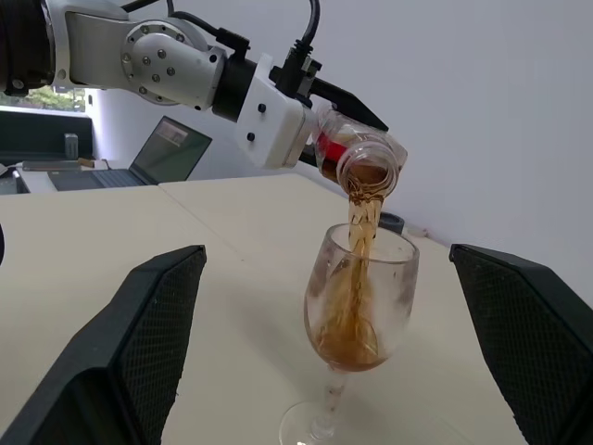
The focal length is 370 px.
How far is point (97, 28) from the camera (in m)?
0.23
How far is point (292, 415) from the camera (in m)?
0.30
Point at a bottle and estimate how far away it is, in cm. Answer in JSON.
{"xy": [359, 157], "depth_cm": 22.1}
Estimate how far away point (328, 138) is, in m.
0.24
